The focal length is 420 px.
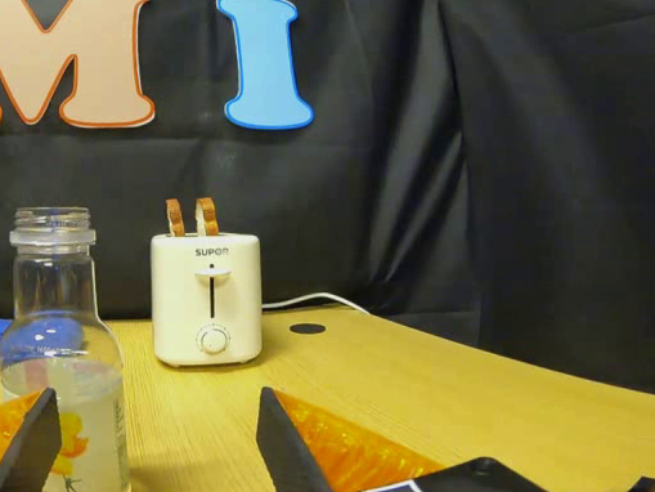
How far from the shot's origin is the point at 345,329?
0.673 metres

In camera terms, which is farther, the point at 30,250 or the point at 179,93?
the point at 179,93

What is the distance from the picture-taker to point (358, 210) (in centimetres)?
80.8

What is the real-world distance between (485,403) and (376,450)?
332mm

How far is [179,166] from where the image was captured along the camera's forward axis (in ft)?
2.142

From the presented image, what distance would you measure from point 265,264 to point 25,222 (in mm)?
588

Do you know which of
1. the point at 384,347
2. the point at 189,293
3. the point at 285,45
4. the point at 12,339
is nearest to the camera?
the point at 12,339

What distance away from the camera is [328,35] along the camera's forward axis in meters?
0.777

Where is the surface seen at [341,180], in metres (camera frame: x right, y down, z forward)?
(0.031, -0.138, 0.786)

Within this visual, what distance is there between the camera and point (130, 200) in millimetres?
613

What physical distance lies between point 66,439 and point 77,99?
62.4 cm

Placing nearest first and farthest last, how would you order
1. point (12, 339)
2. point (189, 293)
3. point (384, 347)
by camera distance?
point (12, 339) < point (189, 293) < point (384, 347)

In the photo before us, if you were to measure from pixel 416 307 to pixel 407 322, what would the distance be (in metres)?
0.040

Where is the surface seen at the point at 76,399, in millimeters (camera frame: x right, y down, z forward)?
(-106, 84, 150)

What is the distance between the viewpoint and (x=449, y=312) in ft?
2.805

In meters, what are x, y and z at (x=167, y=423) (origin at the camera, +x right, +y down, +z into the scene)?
(-0.130, 0.189, 0.327)

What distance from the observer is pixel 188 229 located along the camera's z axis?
0.666m

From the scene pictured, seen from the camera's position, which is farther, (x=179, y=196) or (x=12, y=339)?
(x=179, y=196)

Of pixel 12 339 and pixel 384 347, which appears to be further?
pixel 384 347

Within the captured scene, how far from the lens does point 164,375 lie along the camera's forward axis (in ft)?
1.429

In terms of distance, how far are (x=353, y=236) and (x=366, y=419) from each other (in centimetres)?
48.7

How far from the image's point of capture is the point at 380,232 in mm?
822

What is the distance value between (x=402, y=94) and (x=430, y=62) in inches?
4.82
